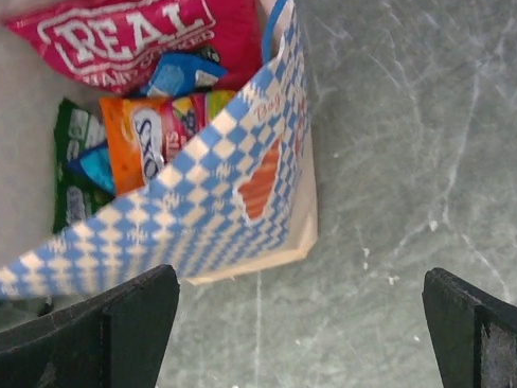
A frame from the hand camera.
[request] Which direction, left or right, must x grow across the image so that the green packet @ (70, 169) gets a larger x than the small blue packet @ (180, 74)? Return JSON.
[reply] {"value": "left"}
[request] If a vertical line through the gripper splits the frame and I delete the piece lacking the small blue packet @ (180, 74), is it the right or left piece that gets deleted? Return JSON.
[reply] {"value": "right"}
[request] Which side of the orange packet @ (143, 141) do I put my fingers on to slide it farther from the gripper, left or right, in the camera view? Return JSON.
[reply] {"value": "right"}
[request] If paint floods the photo upward from the bottom, does the green packet @ (70, 169) stay clear of it longer than the small blue packet @ (180, 74)? Return JSON.
[reply] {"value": "no"}
[request] Scanning upward from the bottom edge of the image, which of the orange packet @ (143, 141) or the small blue packet @ (180, 74) do you hit last? Return JSON.
[reply] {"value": "the small blue packet"}
[request] Suppose the orange packet @ (143, 141) gets bumped rightward in the photo. Does that move it toward the centre? Return JSON.
[reply] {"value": "yes"}
